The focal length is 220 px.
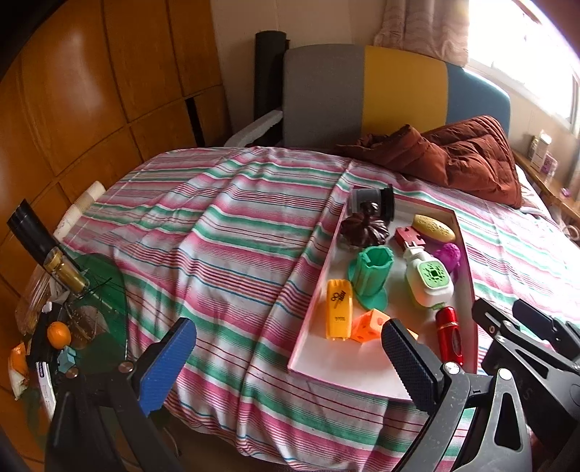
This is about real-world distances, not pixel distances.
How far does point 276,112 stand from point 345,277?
95.7 cm

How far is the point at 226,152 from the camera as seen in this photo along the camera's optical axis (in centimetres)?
57.2

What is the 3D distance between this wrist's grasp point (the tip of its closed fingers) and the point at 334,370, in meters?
0.109

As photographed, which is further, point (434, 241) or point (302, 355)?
point (434, 241)

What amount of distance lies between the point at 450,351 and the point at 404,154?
38.3 centimetres

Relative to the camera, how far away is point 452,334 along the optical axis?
17.3 centimetres

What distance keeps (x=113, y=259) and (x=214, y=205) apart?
0.739 feet

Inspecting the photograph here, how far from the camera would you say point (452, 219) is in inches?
11.41

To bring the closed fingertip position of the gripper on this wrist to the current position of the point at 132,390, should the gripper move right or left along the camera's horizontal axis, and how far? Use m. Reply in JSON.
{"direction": "left", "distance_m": 0.053}

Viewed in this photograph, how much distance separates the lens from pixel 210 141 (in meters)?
1.165

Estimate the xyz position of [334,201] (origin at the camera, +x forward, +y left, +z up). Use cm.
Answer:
(36.1, -7.8, 8.8)

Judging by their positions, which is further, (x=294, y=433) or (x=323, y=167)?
(x=323, y=167)

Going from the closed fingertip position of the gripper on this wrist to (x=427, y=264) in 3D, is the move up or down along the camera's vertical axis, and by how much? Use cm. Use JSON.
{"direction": "up", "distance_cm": 2.3}

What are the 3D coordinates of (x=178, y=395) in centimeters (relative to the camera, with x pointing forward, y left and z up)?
(18.0, 11.6, -15.0)

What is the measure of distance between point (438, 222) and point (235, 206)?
344mm

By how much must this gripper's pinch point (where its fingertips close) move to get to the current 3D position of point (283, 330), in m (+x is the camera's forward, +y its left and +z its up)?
(0.095, 0.004, -0.046)

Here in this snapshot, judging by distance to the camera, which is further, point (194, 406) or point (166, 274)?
point (166, 274)

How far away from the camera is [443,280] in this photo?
19.7cm

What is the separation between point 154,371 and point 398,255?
0.974 feet

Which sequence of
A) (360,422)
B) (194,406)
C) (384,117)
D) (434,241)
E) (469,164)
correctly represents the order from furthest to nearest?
(384,117), (469,164), (434,241), (194,406), (360,422)

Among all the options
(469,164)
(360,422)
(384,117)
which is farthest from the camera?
(384,117)

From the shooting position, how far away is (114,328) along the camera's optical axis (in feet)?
0.780

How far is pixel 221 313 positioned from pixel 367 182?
1.163ft

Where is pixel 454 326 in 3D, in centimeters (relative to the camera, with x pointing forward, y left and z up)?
(17.7, -17.6, -7.7)

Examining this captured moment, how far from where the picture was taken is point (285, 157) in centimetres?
50.1

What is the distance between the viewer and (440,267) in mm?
209

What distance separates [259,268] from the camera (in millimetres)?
291
